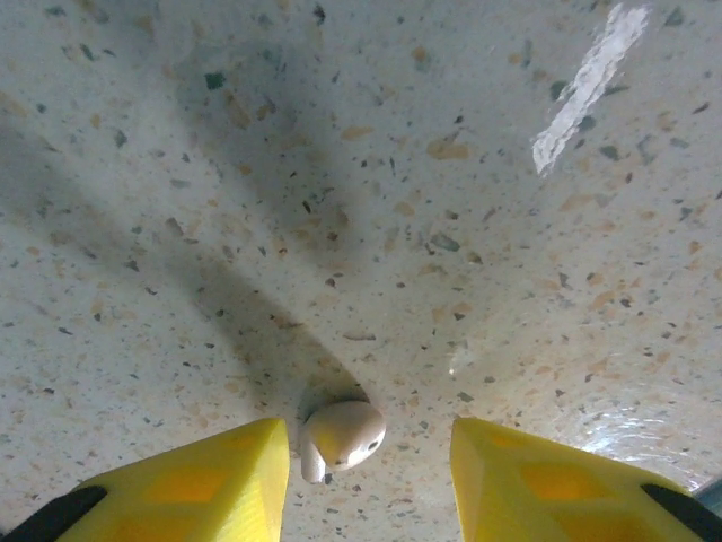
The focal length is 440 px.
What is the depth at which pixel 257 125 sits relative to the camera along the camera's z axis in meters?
0.064

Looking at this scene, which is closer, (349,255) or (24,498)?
(349,255)

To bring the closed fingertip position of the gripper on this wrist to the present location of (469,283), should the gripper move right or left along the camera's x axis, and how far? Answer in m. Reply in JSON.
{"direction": "right", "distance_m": 0.018}

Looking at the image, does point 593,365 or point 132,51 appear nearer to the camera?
point 132,51

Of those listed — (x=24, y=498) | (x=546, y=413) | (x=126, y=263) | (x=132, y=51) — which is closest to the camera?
(x=132, y=51)

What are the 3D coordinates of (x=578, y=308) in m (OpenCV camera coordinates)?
(0.041, 0.006, 0.084)

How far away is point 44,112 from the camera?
0.064 meters

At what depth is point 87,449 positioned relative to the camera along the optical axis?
11.5 cm

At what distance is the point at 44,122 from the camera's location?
2.54 inches

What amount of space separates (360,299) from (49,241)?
0.056 m

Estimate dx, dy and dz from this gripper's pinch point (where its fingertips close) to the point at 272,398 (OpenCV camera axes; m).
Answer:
(-0.022, -0.007, 0.008)

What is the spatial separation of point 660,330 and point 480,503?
0.163 feet

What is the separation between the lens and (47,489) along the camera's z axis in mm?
127

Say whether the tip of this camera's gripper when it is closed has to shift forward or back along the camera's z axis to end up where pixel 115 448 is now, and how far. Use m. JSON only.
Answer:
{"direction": "forward", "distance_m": 0.021}

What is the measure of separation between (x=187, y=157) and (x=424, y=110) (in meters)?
0.036

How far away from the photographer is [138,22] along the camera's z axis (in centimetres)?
5.7

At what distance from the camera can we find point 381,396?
0.100 meters

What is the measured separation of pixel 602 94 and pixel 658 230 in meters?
0.027

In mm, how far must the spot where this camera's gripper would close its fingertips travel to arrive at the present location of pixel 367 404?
8

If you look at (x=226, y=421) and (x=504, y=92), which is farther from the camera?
(x=226, y=421)

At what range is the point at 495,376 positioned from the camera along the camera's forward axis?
0.095 meters

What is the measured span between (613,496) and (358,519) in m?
0.093

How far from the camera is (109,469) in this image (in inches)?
4.73

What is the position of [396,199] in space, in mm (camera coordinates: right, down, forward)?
(5, -12, 71)

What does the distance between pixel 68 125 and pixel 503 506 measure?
8.4 centimetres

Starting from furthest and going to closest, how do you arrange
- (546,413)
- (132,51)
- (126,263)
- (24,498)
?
1. (24,498)
2. (546,413)
3. (126,263)
4. (132,51)

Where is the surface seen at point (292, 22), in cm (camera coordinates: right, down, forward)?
(-0.9, -3.3, 5.6)
